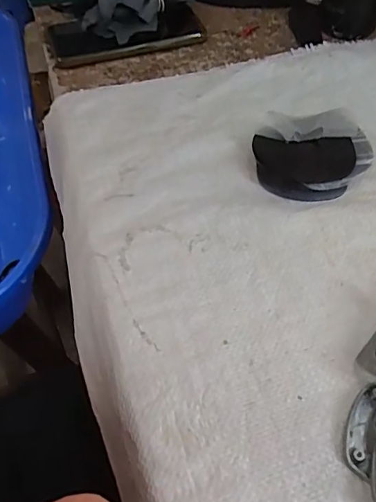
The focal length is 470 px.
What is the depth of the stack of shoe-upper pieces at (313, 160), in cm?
39.1
